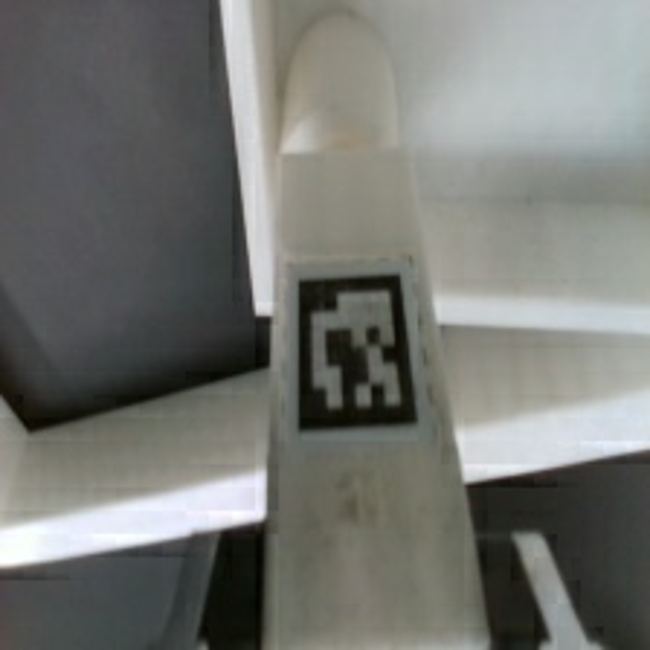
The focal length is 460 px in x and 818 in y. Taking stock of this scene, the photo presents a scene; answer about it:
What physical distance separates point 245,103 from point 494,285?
80 millimetres

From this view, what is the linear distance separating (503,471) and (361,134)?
0.094 m

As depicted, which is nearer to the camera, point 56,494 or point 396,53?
point 396,53

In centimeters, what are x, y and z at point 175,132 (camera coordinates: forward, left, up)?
(15.1, 5.1, 3.5)

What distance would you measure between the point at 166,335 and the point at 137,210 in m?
0.038

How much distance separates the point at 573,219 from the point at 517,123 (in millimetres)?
26

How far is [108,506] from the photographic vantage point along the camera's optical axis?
19.6 centimetres

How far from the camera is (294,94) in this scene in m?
0.129

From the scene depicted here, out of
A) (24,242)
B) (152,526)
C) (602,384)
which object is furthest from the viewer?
(152,526)

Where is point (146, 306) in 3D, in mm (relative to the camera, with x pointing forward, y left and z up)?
(188, 75, 3)

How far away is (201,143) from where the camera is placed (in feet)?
0.501

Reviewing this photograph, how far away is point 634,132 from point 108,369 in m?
0.207

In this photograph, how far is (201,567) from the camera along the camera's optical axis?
79 millimetres

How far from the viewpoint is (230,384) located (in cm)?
20.2

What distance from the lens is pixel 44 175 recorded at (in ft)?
0.530

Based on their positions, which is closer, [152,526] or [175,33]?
[175,33]

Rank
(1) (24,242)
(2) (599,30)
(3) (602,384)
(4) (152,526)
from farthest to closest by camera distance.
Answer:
1. (4) (152,526)
2. (1) (24,242)
3. (3) (602,384)
4. (2) (599,30)

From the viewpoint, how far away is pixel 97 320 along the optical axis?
0.632ft

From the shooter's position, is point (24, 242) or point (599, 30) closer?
point (599, 30)

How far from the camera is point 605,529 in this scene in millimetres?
242

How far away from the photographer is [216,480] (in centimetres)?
18.6

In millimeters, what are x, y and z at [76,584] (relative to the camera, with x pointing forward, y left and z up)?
(298, 164, -97)

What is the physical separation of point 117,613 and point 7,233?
0.635 feet
